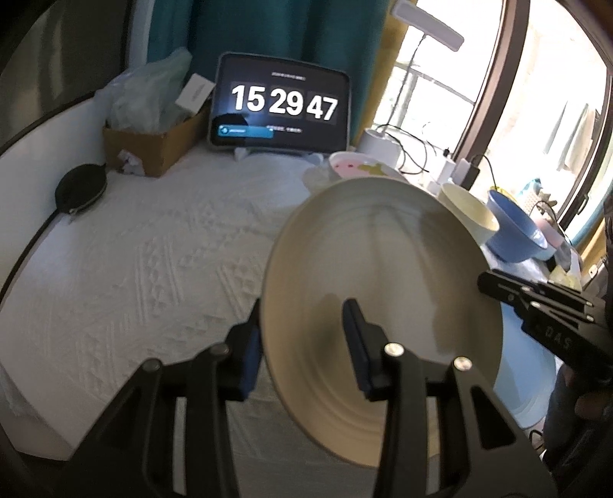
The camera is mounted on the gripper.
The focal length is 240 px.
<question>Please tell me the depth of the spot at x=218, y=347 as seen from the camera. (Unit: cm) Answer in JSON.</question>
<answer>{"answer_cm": 7.7}</answer>
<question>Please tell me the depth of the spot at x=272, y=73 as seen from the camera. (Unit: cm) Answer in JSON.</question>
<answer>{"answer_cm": 31.9}</answer>
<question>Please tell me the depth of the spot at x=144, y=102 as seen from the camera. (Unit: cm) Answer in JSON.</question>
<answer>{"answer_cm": 20.1}</answer>
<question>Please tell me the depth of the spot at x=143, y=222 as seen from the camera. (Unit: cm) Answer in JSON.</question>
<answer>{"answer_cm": 21.3}</answer>
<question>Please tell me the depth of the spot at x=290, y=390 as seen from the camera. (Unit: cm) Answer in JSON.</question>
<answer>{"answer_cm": 8.7}</answer>
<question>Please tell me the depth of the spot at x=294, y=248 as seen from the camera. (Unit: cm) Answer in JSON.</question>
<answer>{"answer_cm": 12.5}</answer>
